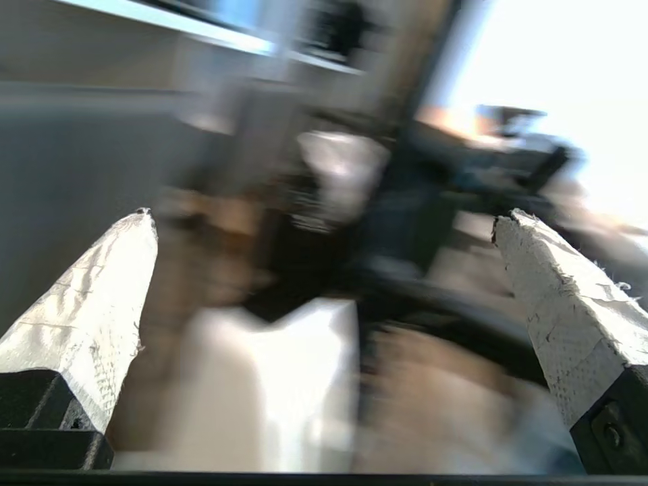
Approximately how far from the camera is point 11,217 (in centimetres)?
33.1

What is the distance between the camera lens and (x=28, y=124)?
31.4 centimetres

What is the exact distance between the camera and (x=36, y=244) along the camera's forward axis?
0.369 metres

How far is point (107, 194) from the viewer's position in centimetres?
43.2

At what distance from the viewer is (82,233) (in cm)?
42.0

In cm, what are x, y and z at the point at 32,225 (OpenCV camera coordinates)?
(-25.1, -1.5, 35.5)

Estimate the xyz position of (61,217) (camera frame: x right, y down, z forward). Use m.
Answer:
(-0.241, -0.024, 0.383)

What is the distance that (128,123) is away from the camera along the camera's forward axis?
1.370 feet

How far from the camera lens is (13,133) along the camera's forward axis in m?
0.304

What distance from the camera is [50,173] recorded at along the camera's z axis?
352 mm

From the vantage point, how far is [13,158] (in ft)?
1.025
